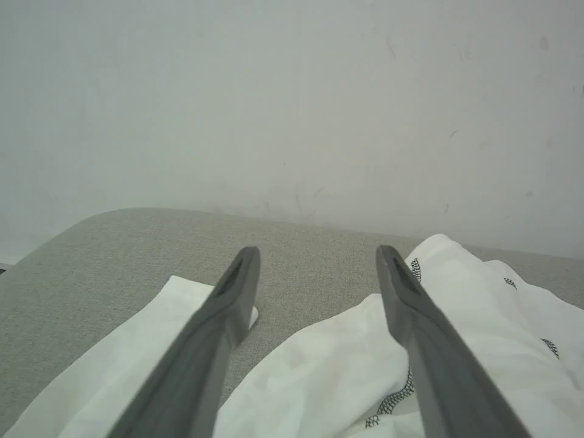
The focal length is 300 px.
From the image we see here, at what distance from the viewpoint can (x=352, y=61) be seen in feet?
1.324

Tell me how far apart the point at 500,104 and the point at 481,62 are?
0.068 metres

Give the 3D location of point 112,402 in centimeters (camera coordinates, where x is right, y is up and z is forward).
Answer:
(-11.9, -12.2, 21.0)

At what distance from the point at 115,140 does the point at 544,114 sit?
684mm

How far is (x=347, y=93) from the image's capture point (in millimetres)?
428

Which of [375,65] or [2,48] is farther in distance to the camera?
[2,48]

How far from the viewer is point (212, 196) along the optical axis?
0.569m

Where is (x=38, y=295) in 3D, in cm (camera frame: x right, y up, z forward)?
(-23.9, -7.3, 30.4)

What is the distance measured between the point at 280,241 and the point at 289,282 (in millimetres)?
83

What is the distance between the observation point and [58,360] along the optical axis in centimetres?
24.1

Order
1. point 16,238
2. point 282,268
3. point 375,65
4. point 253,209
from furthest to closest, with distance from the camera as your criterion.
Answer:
point 16,238 → point 253,209 → point 375,65 → point 282,268

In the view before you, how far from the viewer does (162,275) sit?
1.056 feet

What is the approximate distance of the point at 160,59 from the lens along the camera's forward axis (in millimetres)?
453

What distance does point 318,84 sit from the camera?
430 mm

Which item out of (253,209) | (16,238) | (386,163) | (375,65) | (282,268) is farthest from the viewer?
(16,238)

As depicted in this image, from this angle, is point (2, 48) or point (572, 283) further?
point (2, 48)

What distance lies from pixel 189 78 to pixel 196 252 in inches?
10.77

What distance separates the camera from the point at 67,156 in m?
0.571

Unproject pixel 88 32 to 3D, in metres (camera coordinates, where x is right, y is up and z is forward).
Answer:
(-0.295, 0.271, 0.449)

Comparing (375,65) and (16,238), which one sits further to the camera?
(16,238)

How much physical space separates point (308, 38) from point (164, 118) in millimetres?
261

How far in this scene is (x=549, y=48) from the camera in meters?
0.343

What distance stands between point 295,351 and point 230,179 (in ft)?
1.245
